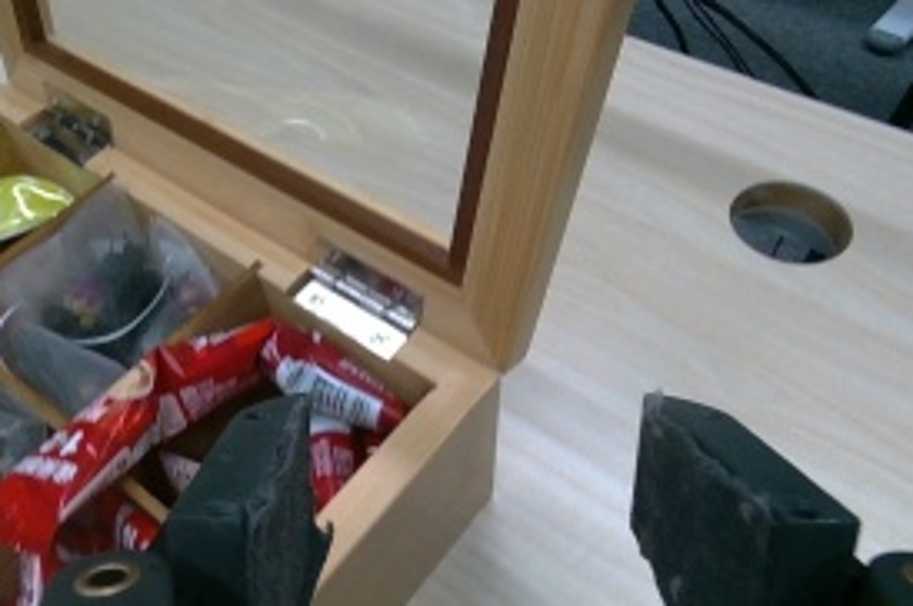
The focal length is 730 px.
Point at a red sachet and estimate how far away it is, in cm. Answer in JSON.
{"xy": [194, 374], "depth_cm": 19.4}
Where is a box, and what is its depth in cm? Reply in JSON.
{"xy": [434, 241], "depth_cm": 19.1}
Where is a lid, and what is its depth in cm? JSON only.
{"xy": [368, 124], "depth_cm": 36.1}
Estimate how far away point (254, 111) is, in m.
0.371
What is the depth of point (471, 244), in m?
0.174
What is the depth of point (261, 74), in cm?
38.9
